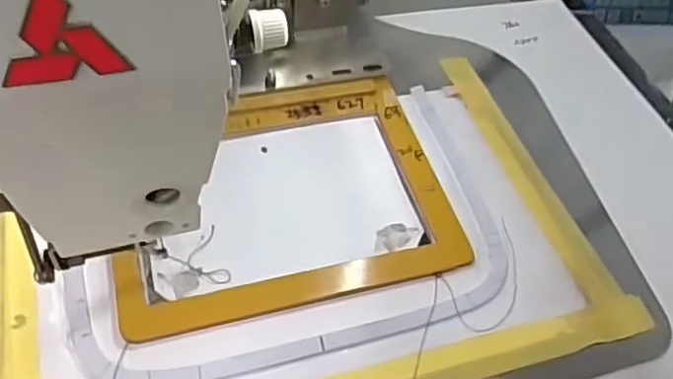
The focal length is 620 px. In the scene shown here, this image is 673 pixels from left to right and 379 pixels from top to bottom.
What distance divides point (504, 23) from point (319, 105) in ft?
0.652

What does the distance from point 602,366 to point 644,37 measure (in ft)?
1.523

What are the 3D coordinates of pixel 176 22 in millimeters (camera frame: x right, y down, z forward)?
(-51, -53, 195)

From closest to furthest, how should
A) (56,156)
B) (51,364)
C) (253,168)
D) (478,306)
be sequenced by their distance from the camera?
1. (56,156)
2. (51,364)
3. (478,306)
4. (253,168)

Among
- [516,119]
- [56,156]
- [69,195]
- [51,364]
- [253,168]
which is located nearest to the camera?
[56,156]

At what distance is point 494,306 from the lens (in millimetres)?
368

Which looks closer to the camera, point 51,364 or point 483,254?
point 51,364

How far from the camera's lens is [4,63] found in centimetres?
18.6

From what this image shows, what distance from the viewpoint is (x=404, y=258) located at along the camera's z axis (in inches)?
15.23

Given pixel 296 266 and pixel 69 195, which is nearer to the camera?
pixel 69 195

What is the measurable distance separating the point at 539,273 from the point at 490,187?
0.236ft

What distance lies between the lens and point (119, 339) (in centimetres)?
34.0

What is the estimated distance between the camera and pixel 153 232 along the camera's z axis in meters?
0.286

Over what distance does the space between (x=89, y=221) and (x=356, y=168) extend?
202 mm

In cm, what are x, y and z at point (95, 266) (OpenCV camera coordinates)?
(-14.2, 4.6, 36.3)

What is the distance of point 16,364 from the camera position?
325mm

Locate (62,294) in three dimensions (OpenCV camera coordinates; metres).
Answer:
(-0.156, 0.060, 0.352)

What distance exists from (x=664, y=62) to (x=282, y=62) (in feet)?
1.491

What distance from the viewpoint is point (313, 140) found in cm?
43.8

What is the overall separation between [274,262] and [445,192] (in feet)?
0.413

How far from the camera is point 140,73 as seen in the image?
8.01 inches

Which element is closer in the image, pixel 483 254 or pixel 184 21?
pixel 184 21

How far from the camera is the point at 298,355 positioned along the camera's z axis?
34.1cm
